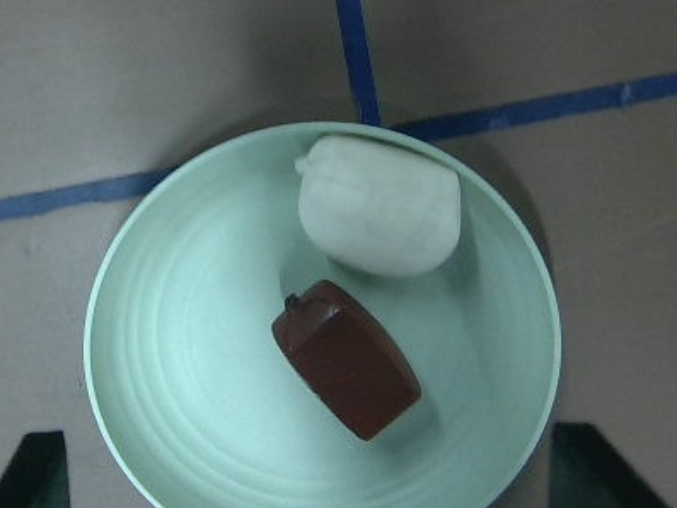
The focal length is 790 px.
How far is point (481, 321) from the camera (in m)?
0.345
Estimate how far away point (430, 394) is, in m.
0.356
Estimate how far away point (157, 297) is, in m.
0.344
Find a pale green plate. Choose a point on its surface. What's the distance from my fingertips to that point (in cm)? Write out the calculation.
Where the fingertips would meet: pixel (303, 450), depth ~ 16.0 cm
Pale green plate: pixel (208, 418), depth ~ 36.0 cm
Ahead = object depth - fingertip depth = 36.0 - 16.0 = 20.0 cm
Right of the fingertips ~ -2.7 cm
Down from the fingertips ~ 5.7 cm
Distance = sqrt(ahead**2 + right**2 + down**2) = sqrt(20.0**2 + (-2.7)**2 + 5.7**2) = 21.0 cm
